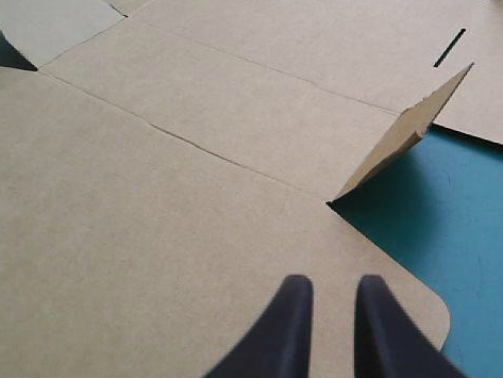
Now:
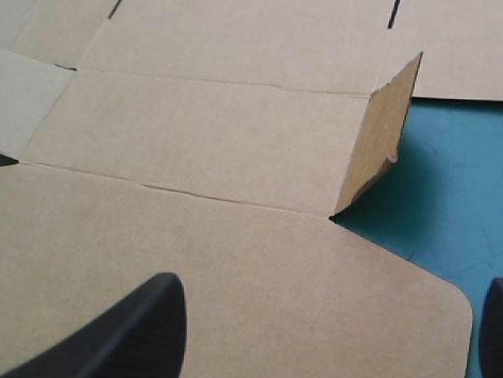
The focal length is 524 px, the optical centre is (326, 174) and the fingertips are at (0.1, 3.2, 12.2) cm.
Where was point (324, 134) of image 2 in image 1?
[345, 133]
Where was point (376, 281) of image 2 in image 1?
[357, 271]
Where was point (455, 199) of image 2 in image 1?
[458, 225]
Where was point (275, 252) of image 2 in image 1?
[261, 218]
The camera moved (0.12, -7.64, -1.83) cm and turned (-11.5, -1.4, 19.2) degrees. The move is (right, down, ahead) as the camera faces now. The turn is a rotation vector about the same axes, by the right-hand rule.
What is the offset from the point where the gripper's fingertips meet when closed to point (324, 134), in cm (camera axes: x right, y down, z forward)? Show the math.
In image 1: (345, 133)
Lens distortion: small
Without the rotation = (345, 133) rotated by (11.5, 1.4, -19.2) degrees = (326, 20)
Parallax in y = 20 - 134 = -114 px
Pixels from centre = 20 - 174 = -154 px
Depth = (focal length · move down - pixels from centre · move ahead) / parallax = (524 · (-7.64) - (-154) · (-1.83)) / (-114) = (-4003.36 - 281.82) / (-114) = -4285.18 / (-114) = 37.6 cm
Right of the camera = (x - centre x) · depth / focal length = (324 - 326) · 37.6 / 524 = -0.1 cm
Down from the camera = (y - centre y) · depth / focal length = (134 - 174) · 37.6 / 524 = -2.9 cm
From the fingertips = (right, down, depth) - fingertips = (-0.1, -2.9, 37.6) - (0.1, 3.2, 12.2) = (-0.2, -6.1, 25.4) cm
Between the fingers? no
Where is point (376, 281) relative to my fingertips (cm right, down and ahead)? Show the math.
In image 1: (357, 271)
Lens distortion: small
Without the rotation = (357, 271) rotated by (11.5, 1.4, -19.2) degrees = (382, 149)
Parallax in y = 149 - 281 = -132 px
Pixels from centre = 149 - 174 = -25 px
Depth = (focal length · move down - pixels from centre · move ahead) / parallax = (524 · (-7.64) - (-25) · (-1.83)) / (-132) = (-4003.36 - 45.75) / (-132) = -4049.11 / (-132) = 30.7 cm
Right of the camera = (x - centre x) · depth / focal length = (376 - 326) · 30.7 / 524 = 2.9 cm
Down from the camera = (y - centre y) · depth / focal length = (281 - 174) · 30.7 / 524 = 6.3 cm
From the fingertips = (right, down, depth) - fingertips = (2.9, 6.3, 30.7) - (0.1, 3.2, 12.2) = (2.8, 3.1, 18.5) cm
Between the fingers? no
